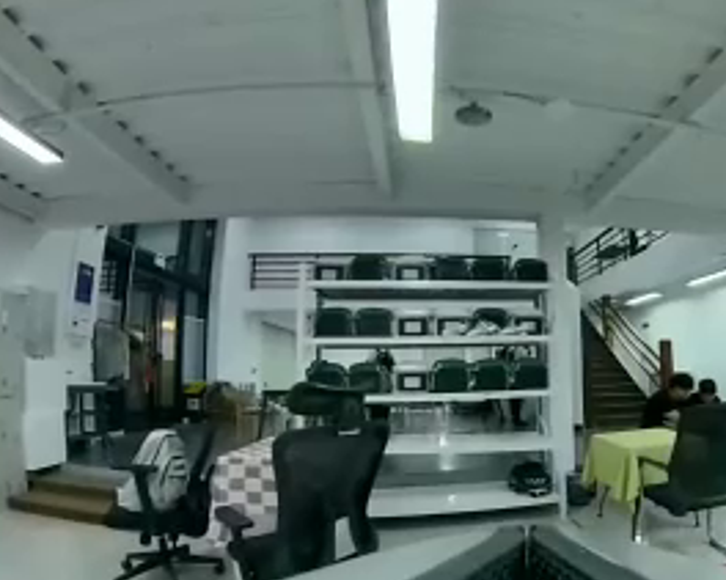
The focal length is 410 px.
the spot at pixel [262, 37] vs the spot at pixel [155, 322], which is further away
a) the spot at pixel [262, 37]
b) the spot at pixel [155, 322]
b)

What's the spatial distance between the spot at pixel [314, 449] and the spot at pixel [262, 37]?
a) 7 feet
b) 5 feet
a)

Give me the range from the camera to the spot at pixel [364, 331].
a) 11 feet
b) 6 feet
a)

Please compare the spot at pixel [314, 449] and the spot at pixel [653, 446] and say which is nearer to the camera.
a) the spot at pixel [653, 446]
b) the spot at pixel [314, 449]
b)

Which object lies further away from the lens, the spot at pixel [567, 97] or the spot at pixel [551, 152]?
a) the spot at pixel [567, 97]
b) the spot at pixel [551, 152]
b)

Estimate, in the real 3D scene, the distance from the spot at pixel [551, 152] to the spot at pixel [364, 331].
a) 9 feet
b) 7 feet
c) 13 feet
b)

